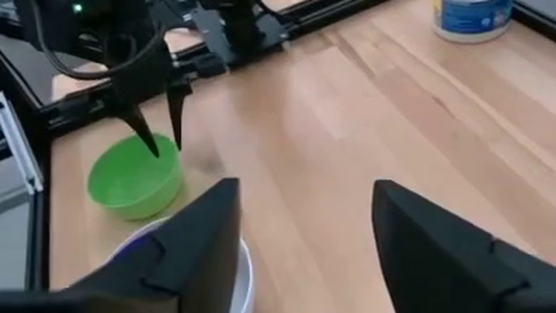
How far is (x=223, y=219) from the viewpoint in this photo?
0.08 meters

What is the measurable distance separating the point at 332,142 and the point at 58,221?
37.4 cm

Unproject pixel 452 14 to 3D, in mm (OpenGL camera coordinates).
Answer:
(247, 200, -632)

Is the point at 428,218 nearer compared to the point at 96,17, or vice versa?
the point at 428,218

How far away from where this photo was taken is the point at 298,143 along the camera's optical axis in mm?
600

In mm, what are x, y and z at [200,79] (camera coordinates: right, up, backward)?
(-130, 129, -749)

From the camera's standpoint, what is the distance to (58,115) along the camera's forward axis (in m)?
0.73

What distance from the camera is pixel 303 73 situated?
2.288 ft

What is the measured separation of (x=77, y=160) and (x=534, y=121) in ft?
2.03

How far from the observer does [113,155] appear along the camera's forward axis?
59.8 cm

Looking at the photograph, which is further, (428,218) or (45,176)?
(45,176)

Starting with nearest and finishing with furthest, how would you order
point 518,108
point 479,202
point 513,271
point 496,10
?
point 513,271
point 479,202
point 518,108
point 496,10

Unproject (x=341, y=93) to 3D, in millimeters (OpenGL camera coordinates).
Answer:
(91, 91, -648)

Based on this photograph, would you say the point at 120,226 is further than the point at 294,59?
No

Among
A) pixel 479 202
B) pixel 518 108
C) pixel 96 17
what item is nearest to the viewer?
pixel 96 17

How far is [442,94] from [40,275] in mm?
549

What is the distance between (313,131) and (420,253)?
530 mm

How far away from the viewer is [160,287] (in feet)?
0.20

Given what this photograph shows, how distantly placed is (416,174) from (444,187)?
34 millimetres

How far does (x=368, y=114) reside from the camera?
0.61 m

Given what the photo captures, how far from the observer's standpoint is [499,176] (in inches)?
19.73

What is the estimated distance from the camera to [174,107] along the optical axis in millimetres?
536

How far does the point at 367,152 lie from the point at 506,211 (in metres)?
0.17
